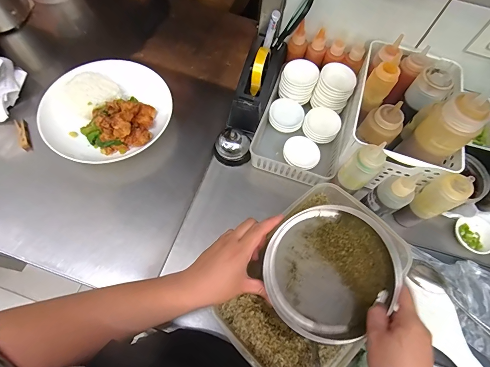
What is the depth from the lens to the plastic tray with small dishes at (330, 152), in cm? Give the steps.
Opposite edges: (350, 100), (315, 183)
True span across the view ≈ 18.4 cm
Apparent span = √((350 − 315)² + (183 − 100)²) = 90 px
Focal length ≈ 290 px
Depth = focal length × true span / apparent span = 290 × 18.4 / 90 = 59.3 cm
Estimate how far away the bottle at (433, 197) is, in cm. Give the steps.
Opposite edges: (394, 218), (474, 178)
True span across the view ≈ 15.2 cm
Apparent span = √((474 − 394)² + (218 − 178)²) = 89 px
Depth = focal length × true span / apparent span = 290 × 15.2 / 89 = 49.5 cm
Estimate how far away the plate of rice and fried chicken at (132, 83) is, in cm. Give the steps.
Opposite edges: (36, 113), (172, 113)
True span across the view ≈ 28.3 cm
Apparent span = 172 − 36 = 136 px
Depth = focal length × true span / apparent span = 290 × 28.3 / 136 = 60.3 cm
